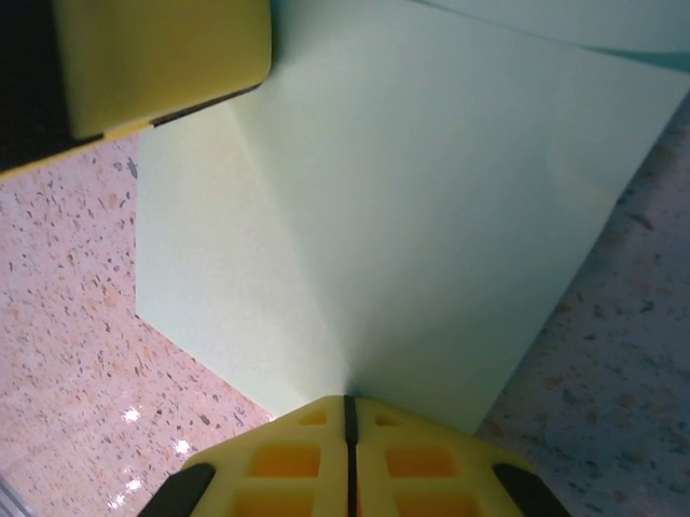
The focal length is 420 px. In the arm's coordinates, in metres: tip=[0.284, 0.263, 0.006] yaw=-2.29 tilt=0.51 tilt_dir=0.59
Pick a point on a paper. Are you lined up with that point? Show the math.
Paper: pixel (372, 225)
Where the gripper would land: (355, 416)
Error right in the picture ≈ 0.005 m
Error up in the picture ≈ 0.044 m
Picture right, in the arm's axes = (cos(yaw), sin(yaw)) = (cos(-2.29), sin(-2.29)) = (-0.659, -0.752)
Picture up, in the arm's axes = (-sin(yaw), cos(yaw)) = (0.752, -0.659)
Move = error right × picture right + error up × picture up = 0.005 × (-0.659, -0.752) + 0.044 × (0.752, -0.659) = (0.030, -0.033) m
Target = tip + move = (0.284, 0.263) + (0.030, -0.033) = (0.314, 0.230) m
Distance to move = √(0.030² + (-0.033)²) = 0.045 m
Lined up (within 0.02 m)? 0.045 ≥ 0.02, so no
